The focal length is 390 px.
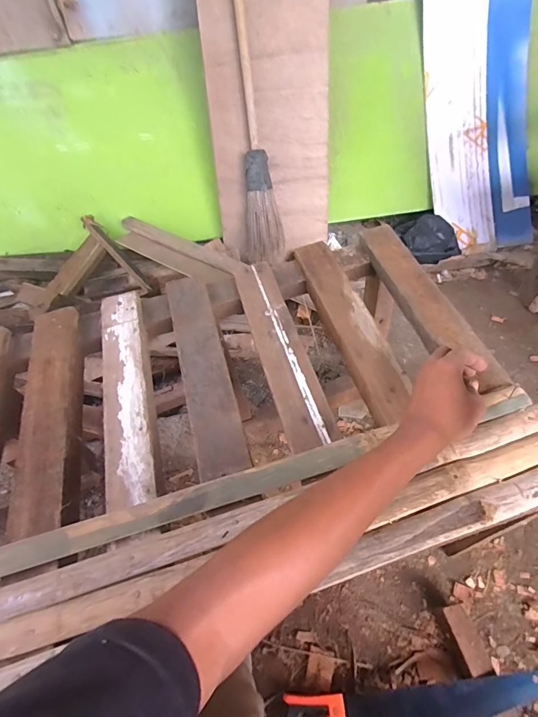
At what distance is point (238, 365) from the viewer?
3.444 feet

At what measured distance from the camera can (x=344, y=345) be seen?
52.2 cm

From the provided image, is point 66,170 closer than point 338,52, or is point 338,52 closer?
point 338,52

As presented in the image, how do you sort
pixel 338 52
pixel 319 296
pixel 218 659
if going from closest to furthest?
pixel 218 659 < pixel 319 296 < pixel 338 52

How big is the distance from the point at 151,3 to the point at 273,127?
1.532ft

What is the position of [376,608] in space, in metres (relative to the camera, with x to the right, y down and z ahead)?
(0.198, 0.457, 0.696)

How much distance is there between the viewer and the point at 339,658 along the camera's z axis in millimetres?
660

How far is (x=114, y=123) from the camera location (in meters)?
1.186

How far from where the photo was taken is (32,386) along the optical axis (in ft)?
1.741

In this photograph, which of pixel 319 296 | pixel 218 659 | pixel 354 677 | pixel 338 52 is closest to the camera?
pixel 218 659

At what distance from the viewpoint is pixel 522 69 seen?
43.43 inches

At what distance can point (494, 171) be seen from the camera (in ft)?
3.829

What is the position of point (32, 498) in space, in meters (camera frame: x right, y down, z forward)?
(-0.258, 0.154, 0.435)

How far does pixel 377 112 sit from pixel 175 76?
0.596 meters

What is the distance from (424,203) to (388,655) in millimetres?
1188

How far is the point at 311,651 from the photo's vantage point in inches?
26.49

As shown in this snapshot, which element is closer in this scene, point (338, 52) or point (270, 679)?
point (270, 679)

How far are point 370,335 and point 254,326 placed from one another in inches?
6.29

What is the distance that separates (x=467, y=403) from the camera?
0.384 m

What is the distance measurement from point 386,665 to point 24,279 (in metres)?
1.335

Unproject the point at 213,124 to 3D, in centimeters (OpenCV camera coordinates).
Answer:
(-14.8, -63.6, 106.0)

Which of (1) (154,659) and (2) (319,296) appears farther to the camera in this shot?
(2) (319,296)

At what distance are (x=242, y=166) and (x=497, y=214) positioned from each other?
2.612 ft
